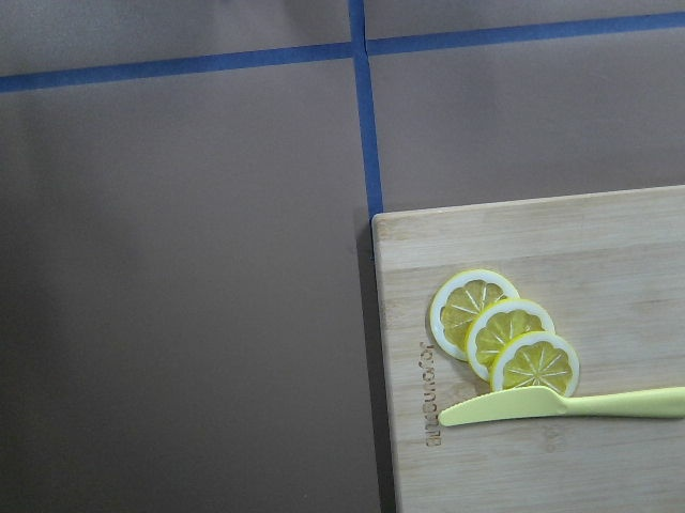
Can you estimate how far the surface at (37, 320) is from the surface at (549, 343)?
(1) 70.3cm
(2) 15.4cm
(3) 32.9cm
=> 3
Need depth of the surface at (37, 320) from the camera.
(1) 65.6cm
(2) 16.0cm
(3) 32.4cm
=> 3
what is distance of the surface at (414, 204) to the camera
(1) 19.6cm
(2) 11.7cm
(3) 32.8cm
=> 3
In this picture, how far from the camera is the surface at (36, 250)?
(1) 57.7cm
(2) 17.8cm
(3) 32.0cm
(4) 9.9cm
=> 3
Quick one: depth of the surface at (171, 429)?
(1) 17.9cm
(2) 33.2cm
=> 2
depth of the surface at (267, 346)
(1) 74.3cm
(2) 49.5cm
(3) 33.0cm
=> 3
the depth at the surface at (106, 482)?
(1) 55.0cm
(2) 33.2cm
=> 2
